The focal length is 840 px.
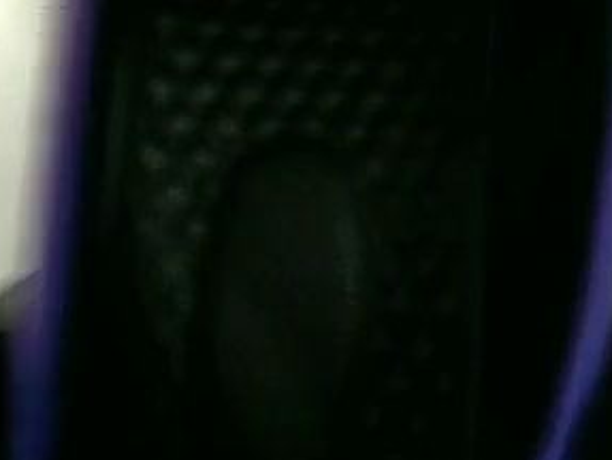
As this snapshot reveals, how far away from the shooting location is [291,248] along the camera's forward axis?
0.580ft

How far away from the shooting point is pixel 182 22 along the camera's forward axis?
0.585ft

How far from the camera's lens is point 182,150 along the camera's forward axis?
0.179 metres

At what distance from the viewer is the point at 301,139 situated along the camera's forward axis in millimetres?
178

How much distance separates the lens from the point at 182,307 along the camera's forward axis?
177mm

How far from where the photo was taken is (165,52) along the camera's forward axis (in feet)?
0.587

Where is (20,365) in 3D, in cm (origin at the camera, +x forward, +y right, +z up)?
(11.7, -3.9, -1.8)

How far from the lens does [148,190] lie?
0.179 meters

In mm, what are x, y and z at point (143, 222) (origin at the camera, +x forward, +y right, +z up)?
(178, -34, 2)

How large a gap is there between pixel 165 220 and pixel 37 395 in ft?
0.199

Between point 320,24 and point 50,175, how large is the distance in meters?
0.067

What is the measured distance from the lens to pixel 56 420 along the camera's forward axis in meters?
0.133

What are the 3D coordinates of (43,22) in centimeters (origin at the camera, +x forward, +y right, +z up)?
(18.5, -5.8, 4.6)

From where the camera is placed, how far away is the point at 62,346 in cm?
13.5

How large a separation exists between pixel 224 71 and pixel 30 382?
8.3cm
